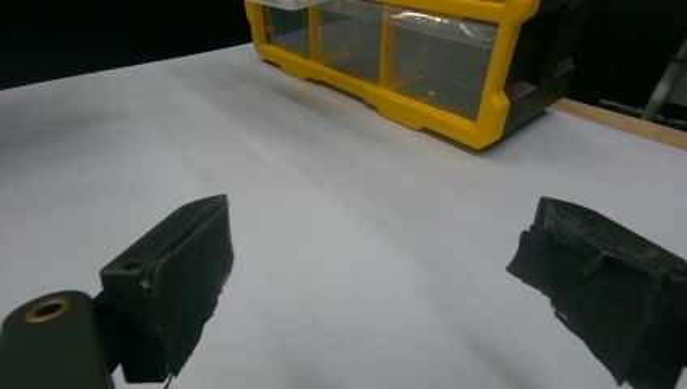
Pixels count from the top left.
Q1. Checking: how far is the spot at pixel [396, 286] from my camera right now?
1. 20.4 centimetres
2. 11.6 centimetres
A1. 1. 20.4 centimetres

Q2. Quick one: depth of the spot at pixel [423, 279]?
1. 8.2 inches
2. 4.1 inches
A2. 1. 8.2 inches

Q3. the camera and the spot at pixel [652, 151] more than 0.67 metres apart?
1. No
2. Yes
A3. 1. No

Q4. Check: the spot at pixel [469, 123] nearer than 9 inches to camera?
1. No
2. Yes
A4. 1. No

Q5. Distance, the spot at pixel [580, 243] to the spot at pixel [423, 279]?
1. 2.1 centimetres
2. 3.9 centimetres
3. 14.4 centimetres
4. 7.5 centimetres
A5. 3. 14.4 centimetres

